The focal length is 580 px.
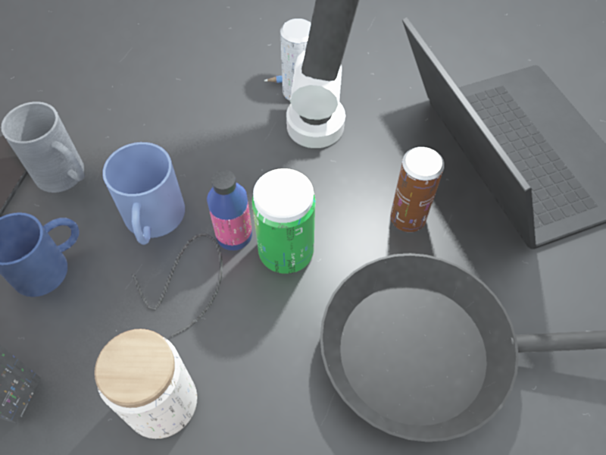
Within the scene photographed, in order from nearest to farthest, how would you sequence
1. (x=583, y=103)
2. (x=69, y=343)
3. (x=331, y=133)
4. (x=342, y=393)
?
(x=342, y=393)
(x=69, y=343)
(x=331, y=133)
(x=583, y=103)

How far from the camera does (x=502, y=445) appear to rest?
0.683 metres

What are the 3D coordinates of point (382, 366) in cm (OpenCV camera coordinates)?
(10.0, 17.5, 72.9)

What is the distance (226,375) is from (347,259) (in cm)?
23.0

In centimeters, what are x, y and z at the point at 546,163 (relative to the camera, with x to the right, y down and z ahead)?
(37.5, -9.9, 89.1)

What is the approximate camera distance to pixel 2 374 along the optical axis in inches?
25.37

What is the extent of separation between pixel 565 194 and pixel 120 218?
661 mm

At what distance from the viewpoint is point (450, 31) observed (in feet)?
3.515

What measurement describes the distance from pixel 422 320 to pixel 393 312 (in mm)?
39

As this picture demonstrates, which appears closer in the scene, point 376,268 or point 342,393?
point 342,393

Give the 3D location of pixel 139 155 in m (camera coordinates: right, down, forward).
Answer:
(-0.230, -0.102, 0.812)

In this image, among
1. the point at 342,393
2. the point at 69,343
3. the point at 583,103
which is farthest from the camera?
the point at 583,103

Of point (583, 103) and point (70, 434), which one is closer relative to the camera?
point (70, 434)

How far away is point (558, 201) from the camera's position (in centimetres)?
85.2

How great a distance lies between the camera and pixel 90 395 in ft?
2.344

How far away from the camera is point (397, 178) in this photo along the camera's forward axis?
89.1 cm

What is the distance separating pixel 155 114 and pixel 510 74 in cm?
60.8

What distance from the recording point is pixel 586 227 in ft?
2.726

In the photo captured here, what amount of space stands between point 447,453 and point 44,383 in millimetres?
500

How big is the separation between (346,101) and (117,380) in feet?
1.965

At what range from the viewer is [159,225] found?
0.815m

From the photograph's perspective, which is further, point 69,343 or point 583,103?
point 583,103

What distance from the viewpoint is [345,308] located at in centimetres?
75.7
